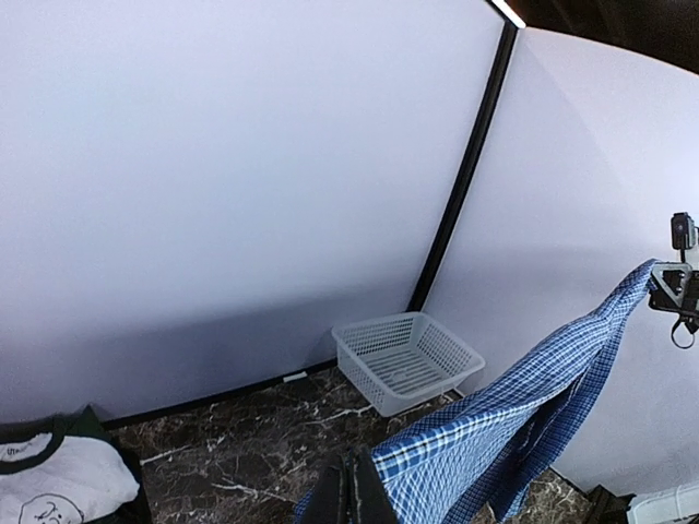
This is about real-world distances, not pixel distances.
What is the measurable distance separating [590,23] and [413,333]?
3.59 meters

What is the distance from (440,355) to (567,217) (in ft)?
1.64

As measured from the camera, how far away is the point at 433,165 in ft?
2.74

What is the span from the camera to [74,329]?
1.536 ft

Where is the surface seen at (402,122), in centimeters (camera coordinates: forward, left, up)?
(70.9, -12.5, 28.1)

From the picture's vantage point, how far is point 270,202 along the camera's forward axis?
1.992 ft

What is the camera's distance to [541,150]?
771 millimetres

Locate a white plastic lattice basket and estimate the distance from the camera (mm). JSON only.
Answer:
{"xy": [406, 361], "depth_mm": 994}

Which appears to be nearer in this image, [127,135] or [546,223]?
[127,135]

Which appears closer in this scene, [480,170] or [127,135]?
[127,135]

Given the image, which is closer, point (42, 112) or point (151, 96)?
point (42, 112)

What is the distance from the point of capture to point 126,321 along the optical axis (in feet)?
1.72

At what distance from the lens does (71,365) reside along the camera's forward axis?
48.5 cm

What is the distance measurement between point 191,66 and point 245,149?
0.501 ft

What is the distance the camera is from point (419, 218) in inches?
35.64

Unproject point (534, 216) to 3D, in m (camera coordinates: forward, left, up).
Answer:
(0.805, -0.463, 0.111)

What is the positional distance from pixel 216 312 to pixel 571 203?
78.0 centimetres

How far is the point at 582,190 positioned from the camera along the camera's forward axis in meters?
0.70
